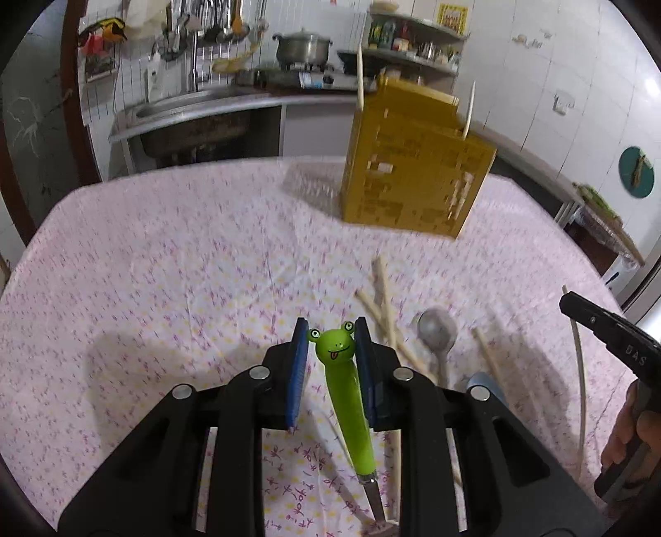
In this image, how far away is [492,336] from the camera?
201 mm

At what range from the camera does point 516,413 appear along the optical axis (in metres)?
0.146

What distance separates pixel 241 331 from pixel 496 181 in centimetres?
61.6

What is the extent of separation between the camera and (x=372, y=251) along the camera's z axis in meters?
0.258

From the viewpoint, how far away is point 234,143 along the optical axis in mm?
938

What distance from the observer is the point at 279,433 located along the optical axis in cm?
13.2

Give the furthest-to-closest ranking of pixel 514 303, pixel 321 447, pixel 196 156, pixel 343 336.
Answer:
pixel 196 156
pixel 514 303
pixel 321 447
pixel 343 336

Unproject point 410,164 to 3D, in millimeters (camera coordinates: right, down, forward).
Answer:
(81, -100, 237)

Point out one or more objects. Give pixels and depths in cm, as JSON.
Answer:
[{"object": "bench", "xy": [165, 269], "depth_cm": 20.3}]

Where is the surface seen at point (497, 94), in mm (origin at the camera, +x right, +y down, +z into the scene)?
(1193, -1202, 1225)

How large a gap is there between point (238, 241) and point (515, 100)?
6.513 feet

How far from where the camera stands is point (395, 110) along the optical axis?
259mm

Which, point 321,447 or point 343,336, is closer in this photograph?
point 343,336

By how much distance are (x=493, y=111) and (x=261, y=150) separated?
1.629 meters

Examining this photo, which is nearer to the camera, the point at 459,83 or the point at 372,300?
the point at 372,300

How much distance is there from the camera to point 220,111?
659 mm

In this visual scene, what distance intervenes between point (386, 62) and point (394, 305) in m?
1.481

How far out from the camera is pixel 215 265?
216 millimetres
